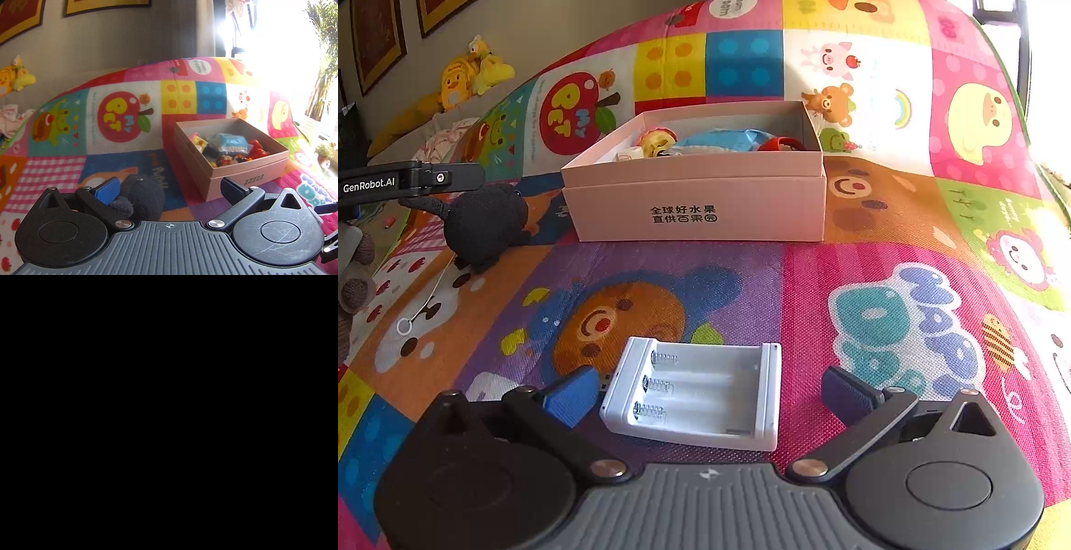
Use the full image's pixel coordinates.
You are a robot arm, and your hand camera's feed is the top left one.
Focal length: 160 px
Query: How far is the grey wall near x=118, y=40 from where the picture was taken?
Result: Roughly 989 millimeters
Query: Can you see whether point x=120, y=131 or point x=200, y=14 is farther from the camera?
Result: Point x=200, y=14
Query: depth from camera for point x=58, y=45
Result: Roughly 836 millimeters
